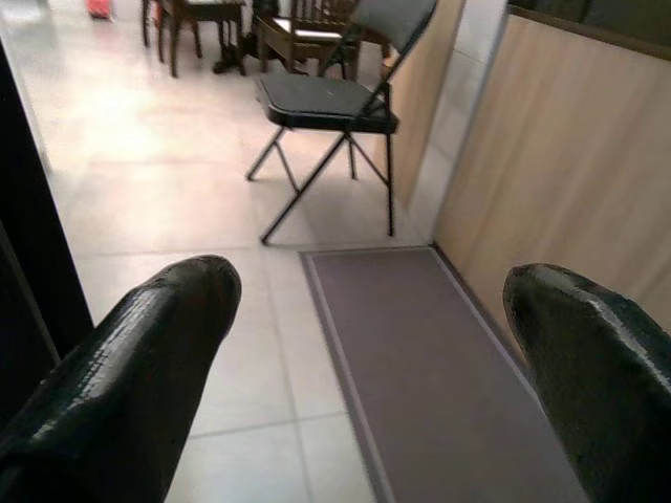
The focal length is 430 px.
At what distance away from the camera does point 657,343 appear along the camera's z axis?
0.212ft

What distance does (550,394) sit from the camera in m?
0.085

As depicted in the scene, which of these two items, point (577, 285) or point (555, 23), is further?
point (555, 23)

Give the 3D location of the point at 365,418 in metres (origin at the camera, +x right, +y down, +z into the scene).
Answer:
(0.067, 0.374, 0.907)

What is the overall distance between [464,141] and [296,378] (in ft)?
2.696

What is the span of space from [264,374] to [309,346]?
0.432 ft

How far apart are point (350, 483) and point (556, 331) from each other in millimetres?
850

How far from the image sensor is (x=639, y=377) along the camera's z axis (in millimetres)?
62

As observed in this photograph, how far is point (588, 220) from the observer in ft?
2.870

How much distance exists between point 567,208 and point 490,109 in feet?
1.192

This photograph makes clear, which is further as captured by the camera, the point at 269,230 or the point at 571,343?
the point at 269,230

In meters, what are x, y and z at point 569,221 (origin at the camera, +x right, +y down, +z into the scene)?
(0.511, -0.049, 0.916)

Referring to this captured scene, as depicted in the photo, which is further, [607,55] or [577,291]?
[607,55]

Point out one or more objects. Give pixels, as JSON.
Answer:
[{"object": "folding chair", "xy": [324, 106]}]

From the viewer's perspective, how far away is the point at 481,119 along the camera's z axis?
1167mm

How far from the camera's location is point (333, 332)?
3.532 ft

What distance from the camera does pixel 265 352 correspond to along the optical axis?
99.9 cm

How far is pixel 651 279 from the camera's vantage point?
0.772m
